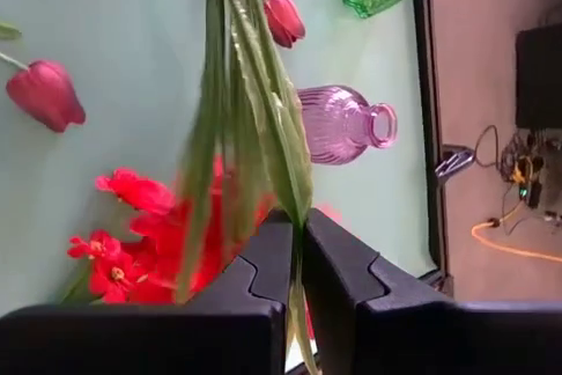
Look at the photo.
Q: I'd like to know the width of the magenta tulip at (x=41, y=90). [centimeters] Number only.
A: 3.5
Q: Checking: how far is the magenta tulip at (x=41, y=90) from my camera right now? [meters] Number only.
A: 0.231
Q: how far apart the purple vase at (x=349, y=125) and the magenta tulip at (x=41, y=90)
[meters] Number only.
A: 0.201
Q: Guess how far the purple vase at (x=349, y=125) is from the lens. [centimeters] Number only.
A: 26.4
